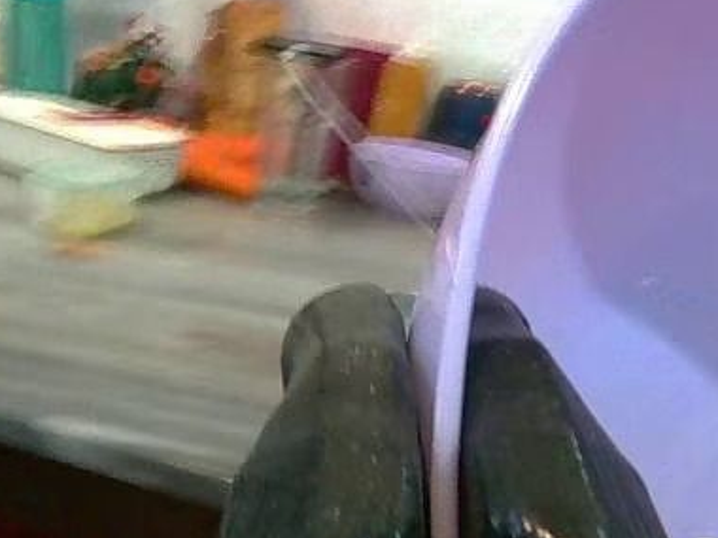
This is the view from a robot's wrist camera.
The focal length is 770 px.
Query: From where the camera sits, does the spot at (365, 21) lie nearer than the spot at (191, 469)? Answer in JSON.
Result: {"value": false}
Query: Depth reading at the spot at (127, 302)? In centimetres, please. Round it. Answer in JSON.
Result: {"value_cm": 46}
Query: distance from camera to the spot at (358, 108)? In centimetres, please. Round it. Answer in JSON.
Result: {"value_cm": 90}
Query: Please tell me whether the spot at (265, 6) or the spot at (159, 446) is farther from the camera. Answer in JSON.
Result: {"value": "spot at (265, 6)"}
